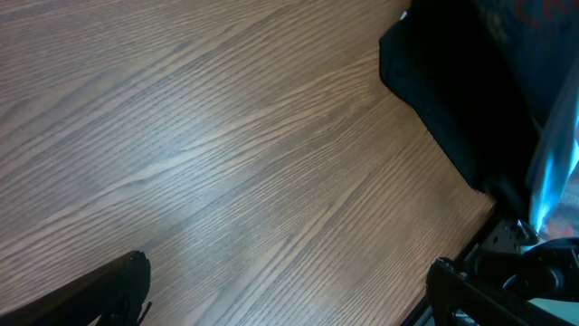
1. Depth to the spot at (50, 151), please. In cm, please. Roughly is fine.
30
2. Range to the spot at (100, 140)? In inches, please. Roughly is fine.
13
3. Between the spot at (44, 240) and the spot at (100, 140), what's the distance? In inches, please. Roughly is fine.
4
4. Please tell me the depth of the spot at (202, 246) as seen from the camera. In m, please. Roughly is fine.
0.34
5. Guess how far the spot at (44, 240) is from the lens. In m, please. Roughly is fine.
0.29
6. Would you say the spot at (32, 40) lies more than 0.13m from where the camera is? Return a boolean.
true
